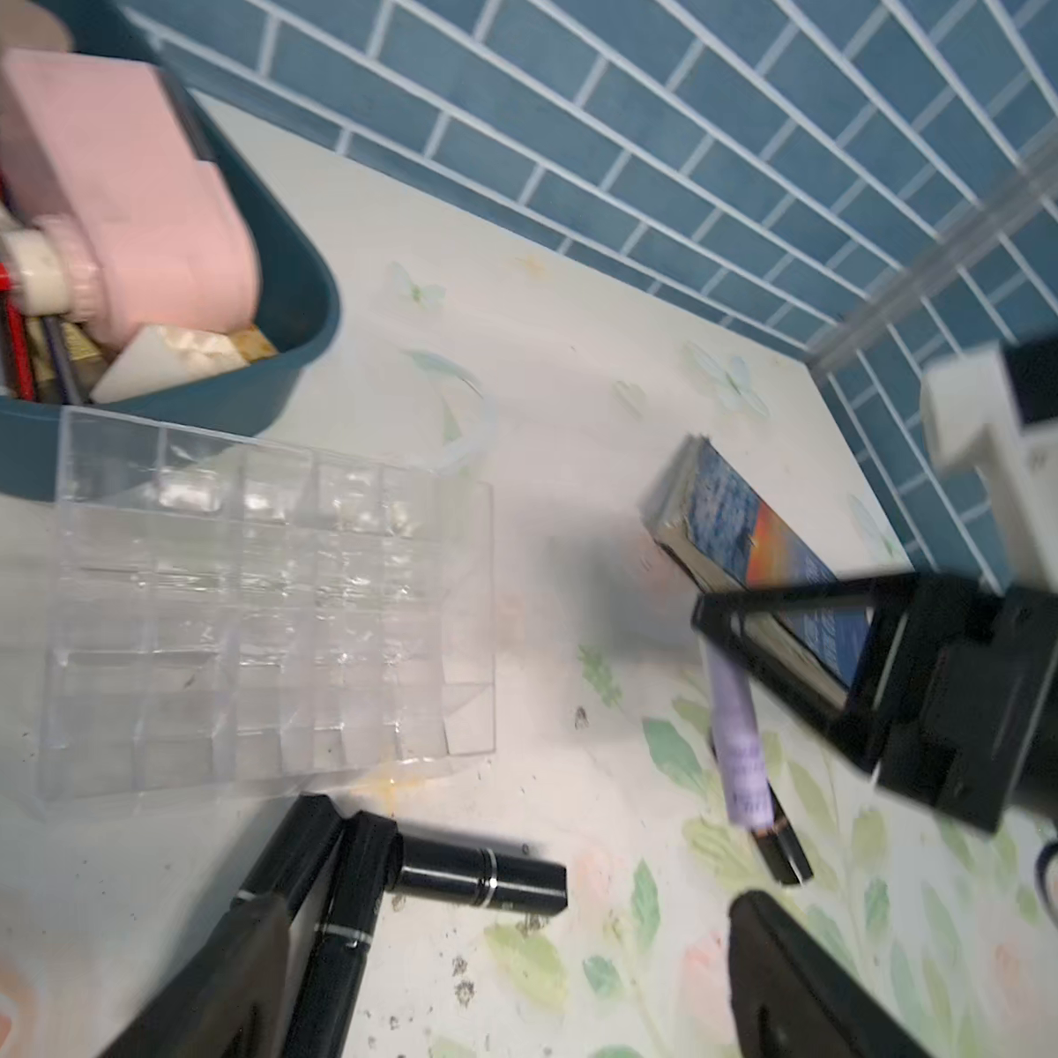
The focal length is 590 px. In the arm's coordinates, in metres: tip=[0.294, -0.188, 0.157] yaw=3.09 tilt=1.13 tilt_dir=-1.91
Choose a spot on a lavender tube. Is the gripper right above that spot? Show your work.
Lavender tube: pixel (740, 751)
Spot straight below the gripper: (284, 945)
Offset right in the image ≈ 0.122 m
Offset up in the image ≈ 0.052 m
Image right, in the arm's axes = (cos(yaw), sin(yaw)) = (cos(3.09), sin(3.09)) = (-0.999, 0.052)
Image up, in the arm's axes = (-sin(yaw), cos(yaw)) = (-0.052, -0.999)
Move = offset right × image right + offset up × image up = 0.122 × (-0.999, 0.052) + 0.052 × (-0.052, -0.999) = (-0.125, -0.046) m
Goal = tip + move = (0.294, -0.188) + (-0.125, -0.046) = (0.169, -0.234) m
Length of the move = √((-0.125)² + (-0.046)²) = 0.133 m
Lined up (within 0.02 m)? 0.133 ≥ 0.02, so no
